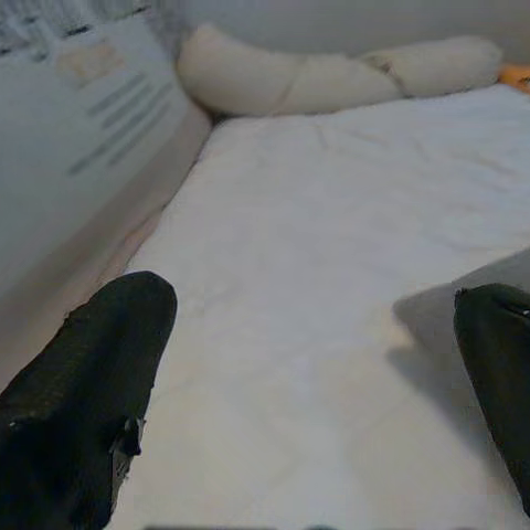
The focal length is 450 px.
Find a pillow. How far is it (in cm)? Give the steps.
Location: (431, 69)
Edge pixels: (390, 75), (501, 58)
Size in pixels = √((501 − 390)² + (75 − 58)²) = 112 px
True size ≈ 26.0 cm
Depth = focal length × true size ÷ size in pixels = 450 × 26.0 ÷ 112 = 104.5 cm
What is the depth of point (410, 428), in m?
0.334
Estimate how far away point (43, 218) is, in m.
0.448
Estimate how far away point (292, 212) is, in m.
0.646
